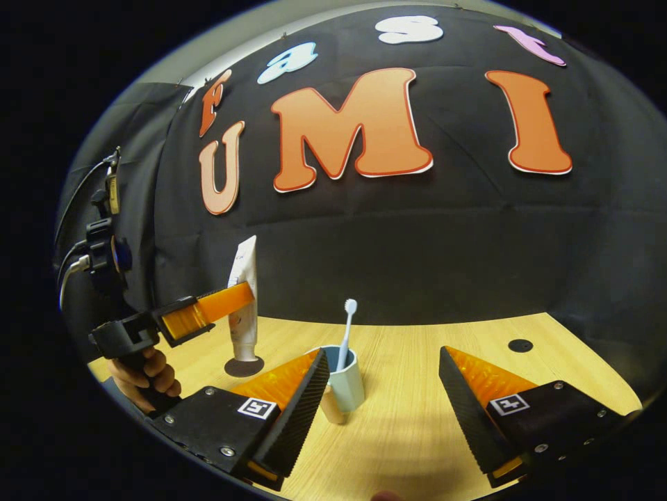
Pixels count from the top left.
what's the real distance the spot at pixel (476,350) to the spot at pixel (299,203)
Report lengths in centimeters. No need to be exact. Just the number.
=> 54
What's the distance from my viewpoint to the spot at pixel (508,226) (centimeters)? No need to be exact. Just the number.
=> 34
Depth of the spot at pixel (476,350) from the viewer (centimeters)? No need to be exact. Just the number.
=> 34
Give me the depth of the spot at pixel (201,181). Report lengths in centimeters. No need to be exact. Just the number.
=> 68
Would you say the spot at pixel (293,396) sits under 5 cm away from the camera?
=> no
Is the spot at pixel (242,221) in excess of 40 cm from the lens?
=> yes
